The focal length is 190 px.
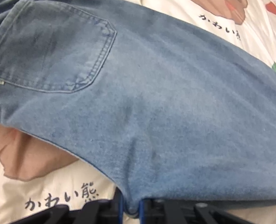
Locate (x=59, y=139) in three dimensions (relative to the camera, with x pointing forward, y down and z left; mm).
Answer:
(125, 17, 54)

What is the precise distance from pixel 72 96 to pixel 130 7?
121 millimetres

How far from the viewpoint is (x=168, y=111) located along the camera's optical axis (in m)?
0.144

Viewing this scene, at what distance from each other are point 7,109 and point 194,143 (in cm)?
14.7

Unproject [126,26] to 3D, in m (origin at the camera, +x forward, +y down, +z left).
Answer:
(0.183, -0.087, 0.011)

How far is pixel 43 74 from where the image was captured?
0.147 metres

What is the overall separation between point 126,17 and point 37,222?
0.194 m

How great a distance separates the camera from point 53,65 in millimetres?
152

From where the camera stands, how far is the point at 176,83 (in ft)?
0.531

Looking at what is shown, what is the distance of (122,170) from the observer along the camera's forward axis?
0.389ft

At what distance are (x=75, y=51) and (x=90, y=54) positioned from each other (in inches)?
0.54

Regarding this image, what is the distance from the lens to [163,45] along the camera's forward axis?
18.2 cm

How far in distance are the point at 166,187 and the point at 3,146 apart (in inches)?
5.71

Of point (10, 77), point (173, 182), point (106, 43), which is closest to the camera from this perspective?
point (173, 182)

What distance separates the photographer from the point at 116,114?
0.137 meters

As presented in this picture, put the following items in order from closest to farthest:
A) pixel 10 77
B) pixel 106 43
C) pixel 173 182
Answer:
pixel 173 182 → pixel 10 77 → pixel 106 43

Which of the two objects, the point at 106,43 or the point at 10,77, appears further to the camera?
the point at 106,43

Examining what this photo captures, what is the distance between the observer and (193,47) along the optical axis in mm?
190

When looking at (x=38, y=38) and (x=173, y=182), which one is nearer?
(x=173, y=182)

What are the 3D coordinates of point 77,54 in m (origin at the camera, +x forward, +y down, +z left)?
(0.159, -0.052, 0.051)

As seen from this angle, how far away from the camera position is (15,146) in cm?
14.3

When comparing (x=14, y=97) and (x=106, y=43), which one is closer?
(x=14, y=97)

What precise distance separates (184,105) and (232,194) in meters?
0.077
